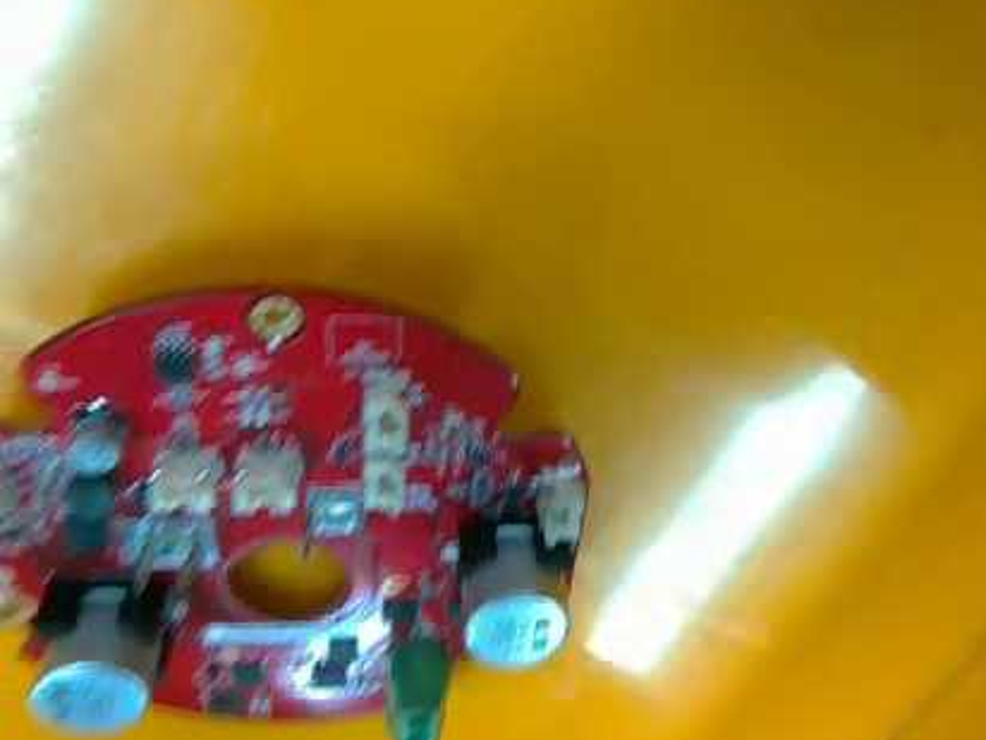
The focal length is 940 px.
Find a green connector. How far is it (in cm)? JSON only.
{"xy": [417, 693], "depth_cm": 15.3}
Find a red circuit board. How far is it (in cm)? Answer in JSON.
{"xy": [240, 384], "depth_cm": 12.8}
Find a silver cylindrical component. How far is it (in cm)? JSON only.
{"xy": [508, 609], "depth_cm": 13.7}
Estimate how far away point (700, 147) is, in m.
0.136
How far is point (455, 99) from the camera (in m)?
0.128
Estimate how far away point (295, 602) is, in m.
0.157
